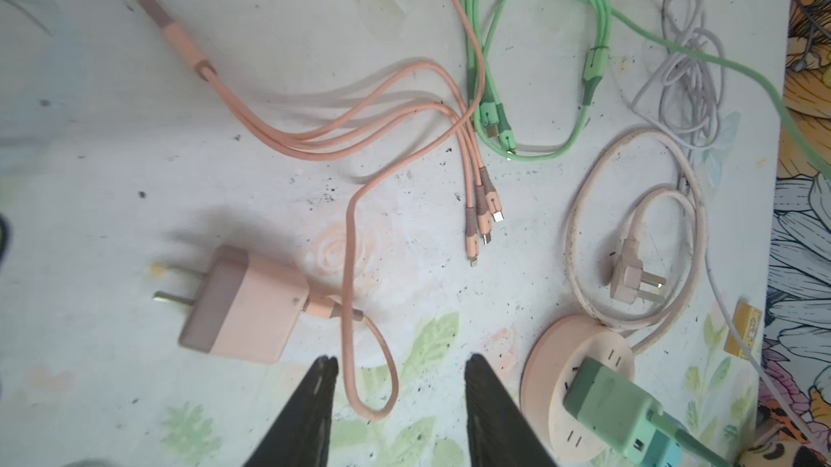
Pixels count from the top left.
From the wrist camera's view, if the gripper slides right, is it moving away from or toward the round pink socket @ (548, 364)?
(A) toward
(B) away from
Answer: A
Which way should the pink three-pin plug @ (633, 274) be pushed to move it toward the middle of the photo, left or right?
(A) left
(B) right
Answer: A
